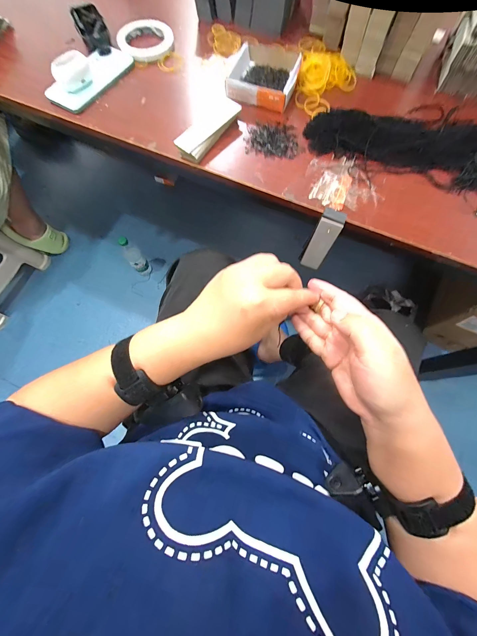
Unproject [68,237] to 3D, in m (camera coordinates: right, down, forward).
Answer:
(-0.792, -0.375, 1.194)

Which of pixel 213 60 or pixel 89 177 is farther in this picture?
pixel 89 177

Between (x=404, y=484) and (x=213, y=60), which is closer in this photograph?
(x=404, y=484)

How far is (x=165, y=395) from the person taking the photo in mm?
272

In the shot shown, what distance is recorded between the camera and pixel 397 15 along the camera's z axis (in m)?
0.41

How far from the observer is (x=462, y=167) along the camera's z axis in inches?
15.38

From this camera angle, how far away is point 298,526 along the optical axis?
0.18 m

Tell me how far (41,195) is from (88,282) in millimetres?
847

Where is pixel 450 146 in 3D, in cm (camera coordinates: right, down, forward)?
(32.7, -26.5, 39.6)

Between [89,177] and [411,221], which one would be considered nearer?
[411,221]

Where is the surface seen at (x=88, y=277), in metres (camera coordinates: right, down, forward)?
(-0.684, -0.186, 1.170)

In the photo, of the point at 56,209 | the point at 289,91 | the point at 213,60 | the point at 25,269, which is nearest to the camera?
the point at 289,91

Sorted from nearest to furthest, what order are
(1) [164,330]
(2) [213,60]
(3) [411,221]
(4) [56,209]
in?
(1) [164,330]
(3) [411,221]
(2) [213,60]
(4) [56,209]

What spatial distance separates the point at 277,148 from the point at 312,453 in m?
0.45

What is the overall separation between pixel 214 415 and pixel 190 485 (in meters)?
0.13

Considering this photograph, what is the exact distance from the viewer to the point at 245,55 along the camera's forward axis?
1.520 ft

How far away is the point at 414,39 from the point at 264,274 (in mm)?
544

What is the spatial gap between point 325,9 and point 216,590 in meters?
0.79

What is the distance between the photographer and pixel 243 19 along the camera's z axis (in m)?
0.51

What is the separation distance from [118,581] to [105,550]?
0.02 m

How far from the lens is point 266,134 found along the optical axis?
1.387ft

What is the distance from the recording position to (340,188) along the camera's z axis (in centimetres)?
38.6

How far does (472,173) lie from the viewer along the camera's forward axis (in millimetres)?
388
